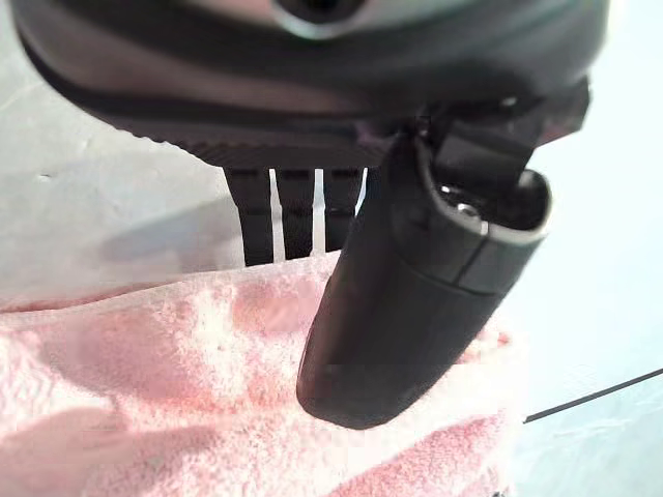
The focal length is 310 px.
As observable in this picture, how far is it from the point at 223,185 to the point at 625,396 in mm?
403

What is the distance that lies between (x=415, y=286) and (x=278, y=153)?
0.05 metres

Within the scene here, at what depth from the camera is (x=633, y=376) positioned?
0.29 meters

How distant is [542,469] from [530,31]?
37.0cm

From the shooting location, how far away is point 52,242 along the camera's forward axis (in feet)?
0.57

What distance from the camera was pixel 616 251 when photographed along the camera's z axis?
0.885ft

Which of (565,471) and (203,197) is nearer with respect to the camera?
(203,197)

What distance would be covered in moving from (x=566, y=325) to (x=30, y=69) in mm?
405

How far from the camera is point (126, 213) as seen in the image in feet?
0.59

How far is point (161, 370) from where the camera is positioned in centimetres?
11.9

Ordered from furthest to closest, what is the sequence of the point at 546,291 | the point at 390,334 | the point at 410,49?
the point at 546,291 → the point at 390,334 → the point at 410,49

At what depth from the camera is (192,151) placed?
0.08m

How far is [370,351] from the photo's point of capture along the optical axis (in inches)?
2.63

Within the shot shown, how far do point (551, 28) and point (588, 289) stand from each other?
30.5cm

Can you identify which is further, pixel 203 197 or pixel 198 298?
pixel 203 197

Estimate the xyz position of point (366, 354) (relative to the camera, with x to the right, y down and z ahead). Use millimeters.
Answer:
(7, 21, 68)

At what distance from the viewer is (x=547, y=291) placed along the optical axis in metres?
0.26

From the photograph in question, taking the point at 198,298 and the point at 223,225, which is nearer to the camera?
the point at 198,298

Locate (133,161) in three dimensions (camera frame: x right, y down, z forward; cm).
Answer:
(-11.4, -5.5, 17.8)

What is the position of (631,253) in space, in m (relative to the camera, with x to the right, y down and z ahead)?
(0.261, -0.005, 0.273)

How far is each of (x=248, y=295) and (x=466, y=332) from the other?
9.7 cm

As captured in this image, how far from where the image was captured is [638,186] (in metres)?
0.27

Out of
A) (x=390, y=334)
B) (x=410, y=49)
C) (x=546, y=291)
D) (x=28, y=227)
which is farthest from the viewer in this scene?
(x=546, y=291)
